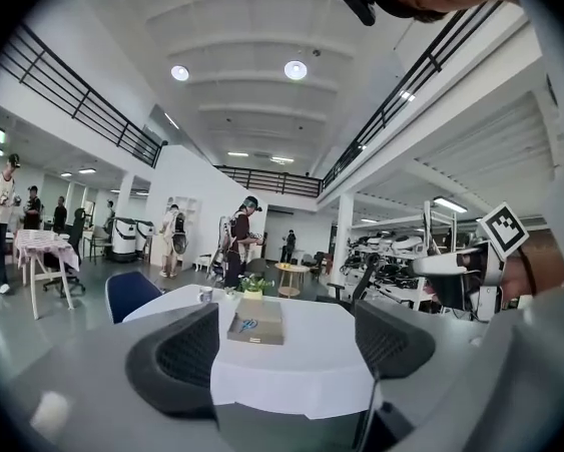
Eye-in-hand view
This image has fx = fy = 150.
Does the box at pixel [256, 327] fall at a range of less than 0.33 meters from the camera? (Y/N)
N.
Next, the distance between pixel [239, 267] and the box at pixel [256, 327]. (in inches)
51.4 inches.
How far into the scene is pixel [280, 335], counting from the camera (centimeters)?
55.1 centimeters.
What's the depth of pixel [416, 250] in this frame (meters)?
1.463 meters.
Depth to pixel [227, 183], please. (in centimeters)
407.1 centimeters.
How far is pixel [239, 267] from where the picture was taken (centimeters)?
186.8 centimeters.
